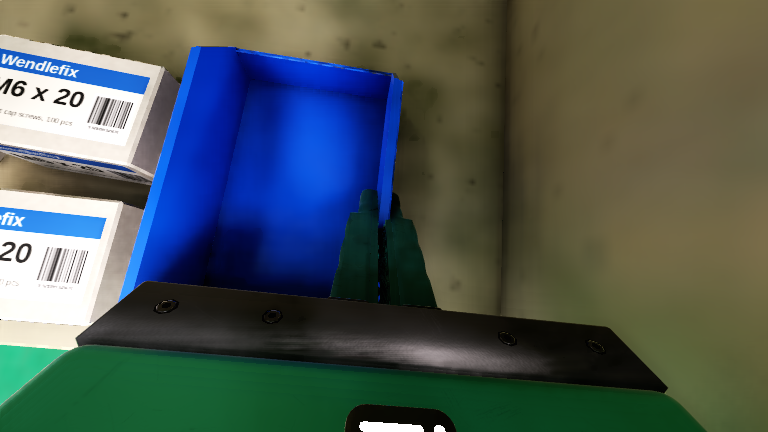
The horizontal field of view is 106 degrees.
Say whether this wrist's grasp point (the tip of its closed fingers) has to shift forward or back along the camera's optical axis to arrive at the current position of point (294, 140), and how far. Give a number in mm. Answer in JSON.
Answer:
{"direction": "forward", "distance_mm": 24}

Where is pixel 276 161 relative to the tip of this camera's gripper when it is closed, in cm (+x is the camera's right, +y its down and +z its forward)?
(-8.0, -3.6, 1.9)

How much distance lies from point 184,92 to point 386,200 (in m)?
0.128

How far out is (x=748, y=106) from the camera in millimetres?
95

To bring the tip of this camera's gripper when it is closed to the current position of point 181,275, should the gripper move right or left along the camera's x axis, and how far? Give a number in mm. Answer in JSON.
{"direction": "left", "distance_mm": 120}

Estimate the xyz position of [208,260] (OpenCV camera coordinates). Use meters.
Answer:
(-0.126, 0.032, 0.207)

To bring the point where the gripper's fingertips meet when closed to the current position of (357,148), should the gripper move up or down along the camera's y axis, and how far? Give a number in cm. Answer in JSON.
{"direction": "up", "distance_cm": 4.8}

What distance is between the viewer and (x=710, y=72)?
107 millimetres

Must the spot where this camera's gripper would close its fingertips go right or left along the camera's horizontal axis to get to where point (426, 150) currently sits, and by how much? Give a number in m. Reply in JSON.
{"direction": "right", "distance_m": 0.042}

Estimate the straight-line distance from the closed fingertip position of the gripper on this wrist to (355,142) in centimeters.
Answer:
6.3

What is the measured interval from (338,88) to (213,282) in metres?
0.177

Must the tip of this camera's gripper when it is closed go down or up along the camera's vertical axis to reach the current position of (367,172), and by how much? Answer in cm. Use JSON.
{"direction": "up", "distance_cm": 2.8}

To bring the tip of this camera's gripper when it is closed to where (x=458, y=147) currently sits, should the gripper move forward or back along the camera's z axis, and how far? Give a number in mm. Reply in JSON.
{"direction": "forward", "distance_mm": 51}

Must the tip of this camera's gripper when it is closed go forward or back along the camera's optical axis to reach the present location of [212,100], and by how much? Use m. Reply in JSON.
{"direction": "back", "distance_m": 0.021}

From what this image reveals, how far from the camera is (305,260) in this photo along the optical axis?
21.4 centimetres

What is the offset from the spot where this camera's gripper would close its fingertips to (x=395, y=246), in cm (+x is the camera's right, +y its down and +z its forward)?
(0.9, 2.1, -7.7)

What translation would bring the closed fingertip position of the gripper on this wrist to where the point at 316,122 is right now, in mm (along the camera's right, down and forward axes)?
(-51, -70, 29)

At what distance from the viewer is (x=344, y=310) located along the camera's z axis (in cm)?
7.4

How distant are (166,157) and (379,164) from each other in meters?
0.139

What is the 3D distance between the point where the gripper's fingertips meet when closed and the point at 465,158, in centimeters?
10.2
